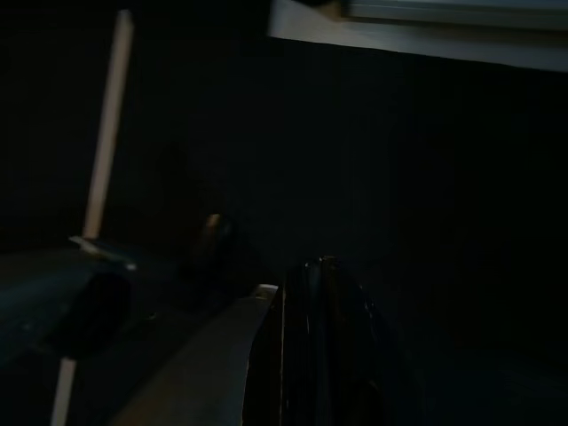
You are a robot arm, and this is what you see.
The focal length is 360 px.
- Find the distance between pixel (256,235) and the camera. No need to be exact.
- ~66 cm
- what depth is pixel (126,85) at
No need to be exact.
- ~74 cm
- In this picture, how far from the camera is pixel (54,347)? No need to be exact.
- ~33 cm
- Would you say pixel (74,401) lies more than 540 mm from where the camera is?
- yes
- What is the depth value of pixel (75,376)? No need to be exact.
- ~78 cm
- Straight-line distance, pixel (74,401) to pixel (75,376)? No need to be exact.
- ~5 cm
